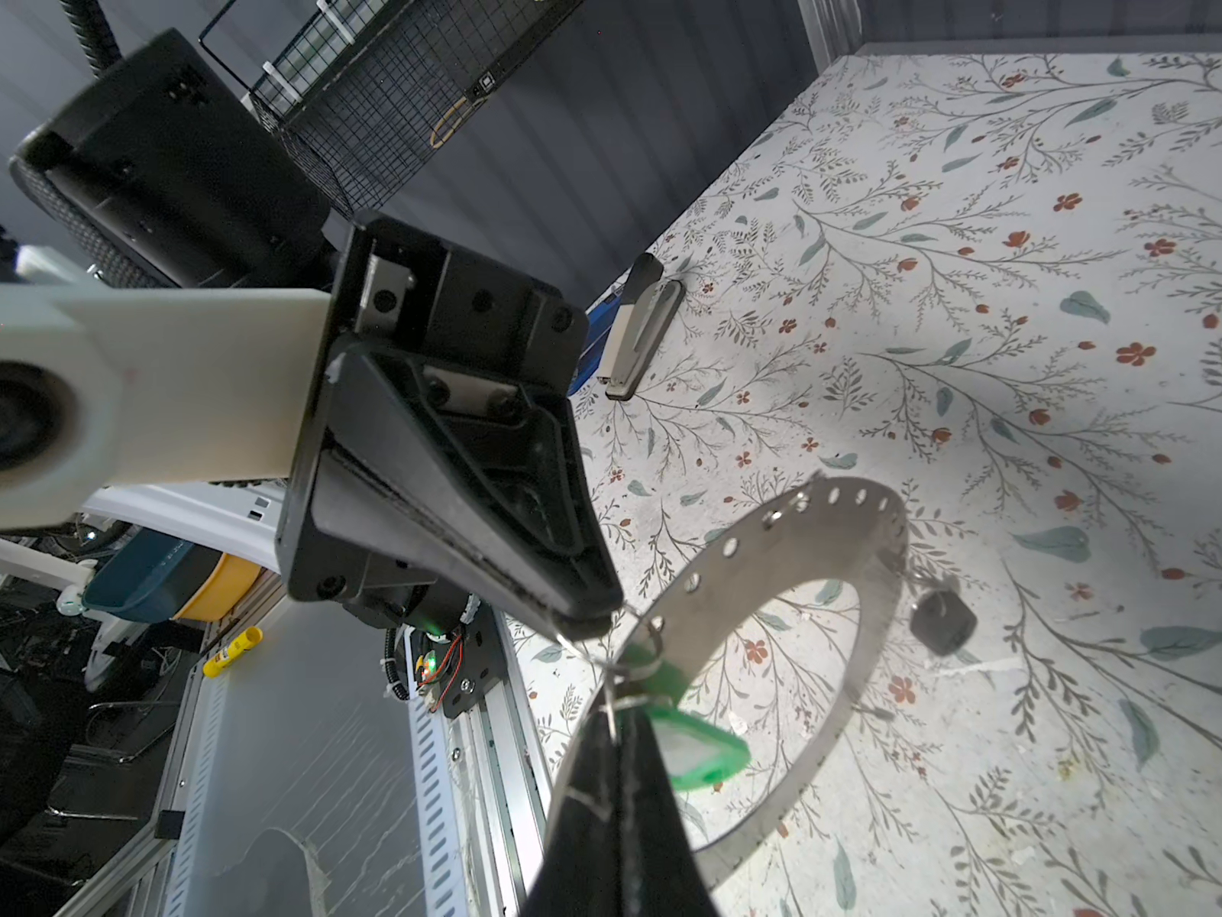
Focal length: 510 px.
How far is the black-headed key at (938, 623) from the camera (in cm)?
29.0
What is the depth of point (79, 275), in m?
0.104
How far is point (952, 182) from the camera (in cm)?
45.7
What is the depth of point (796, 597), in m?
0.349
